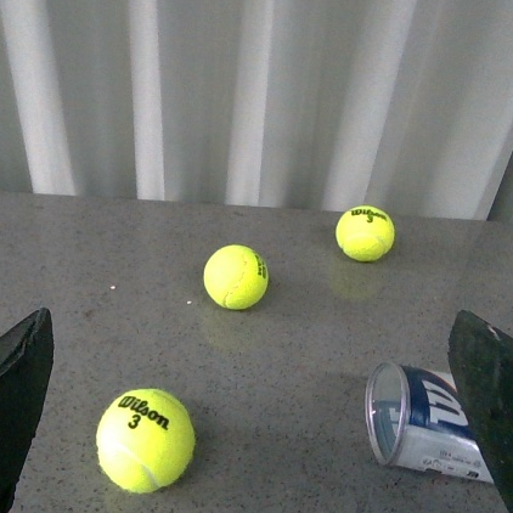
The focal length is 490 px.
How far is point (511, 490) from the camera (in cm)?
8.3
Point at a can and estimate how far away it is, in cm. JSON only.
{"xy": [415, 416], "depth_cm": 32.9}
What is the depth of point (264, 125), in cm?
63.5
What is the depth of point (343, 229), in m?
0.599
